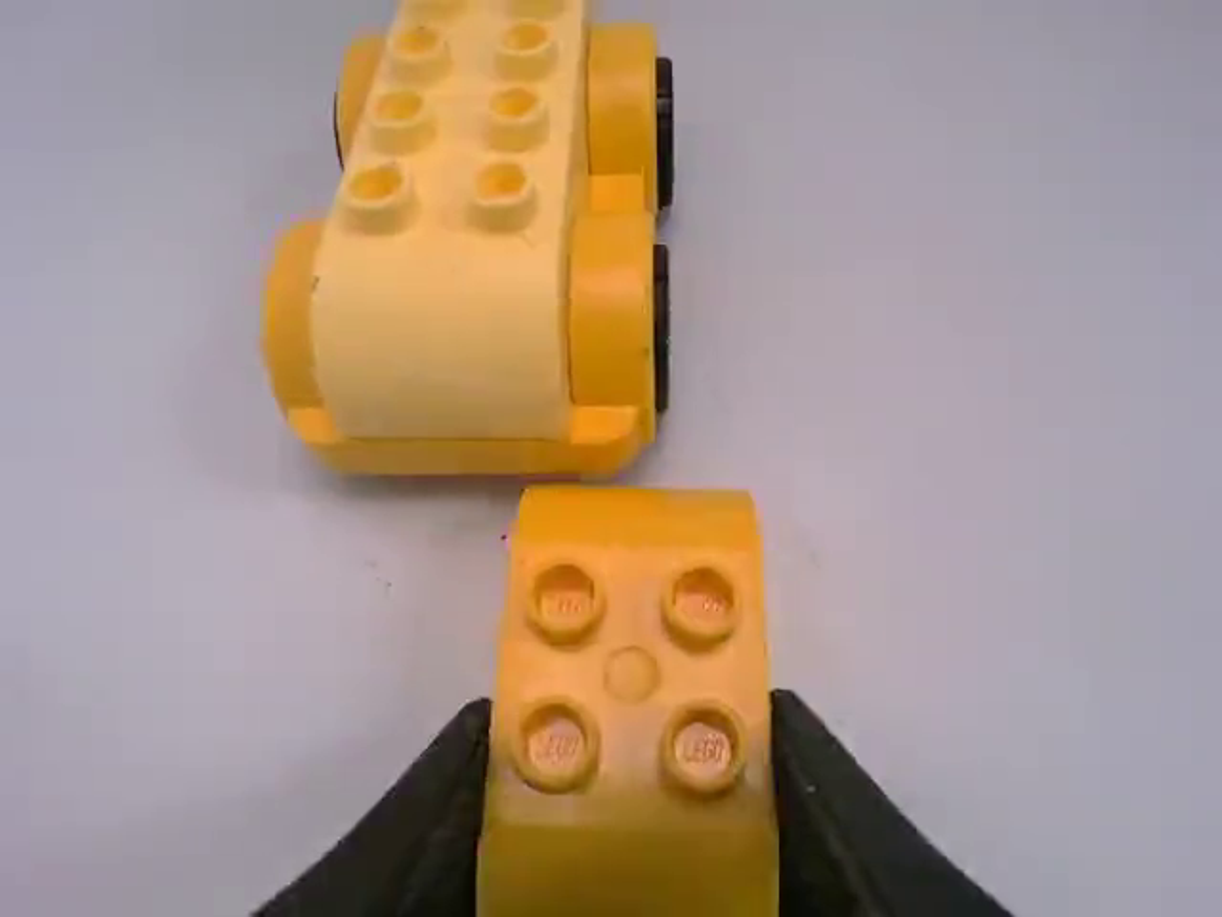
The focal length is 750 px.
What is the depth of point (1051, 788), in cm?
9.9
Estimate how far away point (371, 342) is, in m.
0.10
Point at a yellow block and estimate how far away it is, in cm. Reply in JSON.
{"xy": [631, 768], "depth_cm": 8.1}
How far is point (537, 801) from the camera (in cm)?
8.0
